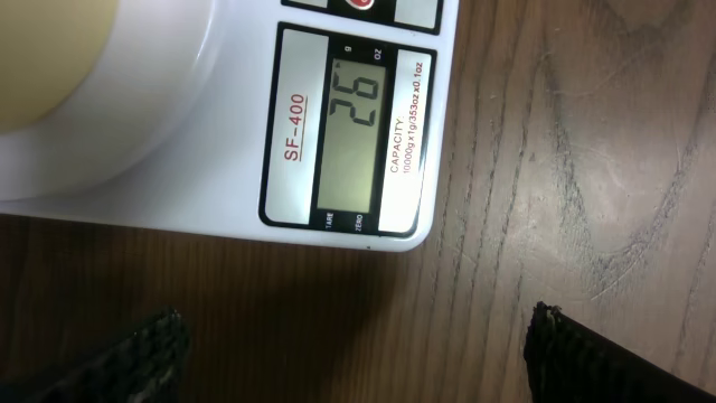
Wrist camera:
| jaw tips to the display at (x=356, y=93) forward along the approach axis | 6.0 cm |
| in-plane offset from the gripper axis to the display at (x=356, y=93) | left 0.1 cm, up 5.0 cm |
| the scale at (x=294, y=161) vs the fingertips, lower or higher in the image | higher |
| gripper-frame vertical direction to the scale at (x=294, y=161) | up |
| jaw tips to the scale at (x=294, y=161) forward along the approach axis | 4.7 cm |
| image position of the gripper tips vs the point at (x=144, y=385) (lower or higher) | higher |
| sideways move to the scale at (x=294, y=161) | left 2.2 cm |
